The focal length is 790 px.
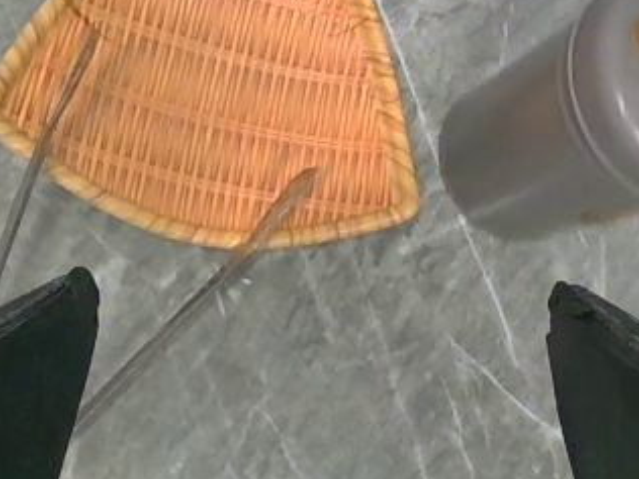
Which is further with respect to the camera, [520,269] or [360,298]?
[520,269]

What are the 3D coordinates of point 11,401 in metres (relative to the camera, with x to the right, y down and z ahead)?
(-0.044, 0.023, 0.116)

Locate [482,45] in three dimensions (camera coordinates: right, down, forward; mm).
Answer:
(107, -128, 512)

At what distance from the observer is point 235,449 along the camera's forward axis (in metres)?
0.432

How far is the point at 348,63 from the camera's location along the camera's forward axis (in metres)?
0.459

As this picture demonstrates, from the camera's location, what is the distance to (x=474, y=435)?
1.545ft

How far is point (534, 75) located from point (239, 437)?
0.802ft

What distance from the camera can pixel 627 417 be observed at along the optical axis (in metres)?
0.105

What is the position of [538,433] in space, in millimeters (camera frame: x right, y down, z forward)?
(134, 118, 483)

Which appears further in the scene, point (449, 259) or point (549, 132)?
point (449, 259)

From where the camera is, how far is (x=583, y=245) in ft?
1.674

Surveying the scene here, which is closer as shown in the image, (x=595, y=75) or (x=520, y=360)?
(x=595, y=75)

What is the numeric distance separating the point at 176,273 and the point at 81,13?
14.7 cm

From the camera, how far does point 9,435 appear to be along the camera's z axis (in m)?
0.116

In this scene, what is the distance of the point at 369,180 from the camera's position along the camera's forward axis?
445mm

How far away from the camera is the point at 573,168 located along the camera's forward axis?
36.8 centimetres

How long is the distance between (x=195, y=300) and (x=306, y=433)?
0.100 meters

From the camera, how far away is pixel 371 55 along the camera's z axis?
0.453 m

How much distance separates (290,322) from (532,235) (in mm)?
153

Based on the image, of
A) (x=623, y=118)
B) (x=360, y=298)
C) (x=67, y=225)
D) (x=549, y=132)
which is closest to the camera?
(x=623, y=118)

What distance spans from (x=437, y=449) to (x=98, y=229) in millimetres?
229

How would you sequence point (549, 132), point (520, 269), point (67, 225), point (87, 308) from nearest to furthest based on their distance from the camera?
point (87, 308)
point (549, 132)
point (67, 225)
point (520, 269)

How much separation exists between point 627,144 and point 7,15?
329 mm
